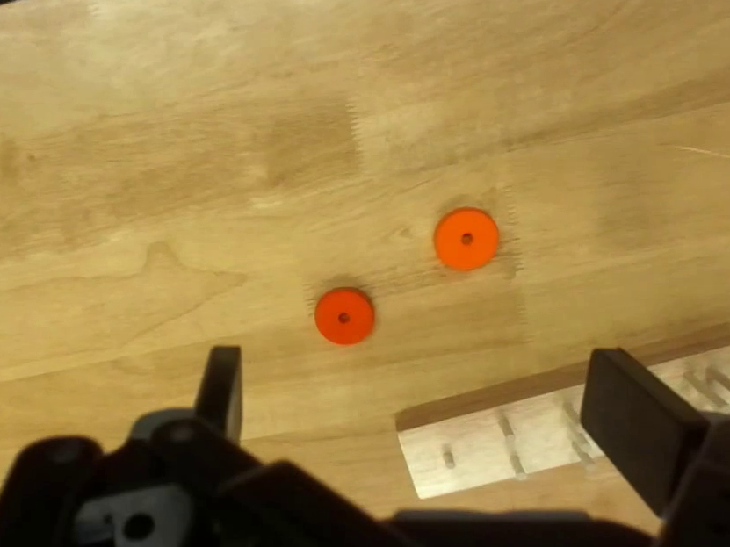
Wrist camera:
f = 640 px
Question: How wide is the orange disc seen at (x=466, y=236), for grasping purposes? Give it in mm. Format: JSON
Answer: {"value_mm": 38}

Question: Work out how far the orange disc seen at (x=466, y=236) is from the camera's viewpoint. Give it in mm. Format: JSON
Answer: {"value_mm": 392}

